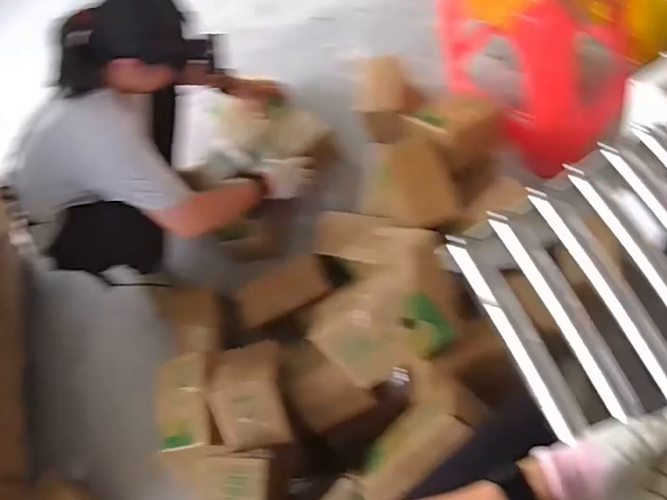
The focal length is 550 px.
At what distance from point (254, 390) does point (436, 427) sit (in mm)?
299

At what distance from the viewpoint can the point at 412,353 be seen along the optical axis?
2.690ft

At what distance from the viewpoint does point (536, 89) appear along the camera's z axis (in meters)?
1.019

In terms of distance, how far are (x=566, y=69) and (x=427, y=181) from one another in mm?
391

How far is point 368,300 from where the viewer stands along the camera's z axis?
81.0 centimetres

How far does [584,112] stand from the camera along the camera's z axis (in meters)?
1.122

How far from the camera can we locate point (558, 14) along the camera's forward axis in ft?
2.910

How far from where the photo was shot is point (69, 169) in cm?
103.1

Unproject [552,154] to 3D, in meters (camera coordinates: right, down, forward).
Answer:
(0.486, -0.201, 1.130)

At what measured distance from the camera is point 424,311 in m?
0.790

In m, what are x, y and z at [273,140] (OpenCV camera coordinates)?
(-0.153, -0.280, 1.380)

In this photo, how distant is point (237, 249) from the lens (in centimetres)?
127.1

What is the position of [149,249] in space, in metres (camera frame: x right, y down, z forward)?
(-0.446, 0.003, 1.281)

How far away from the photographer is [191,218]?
1.062 meters
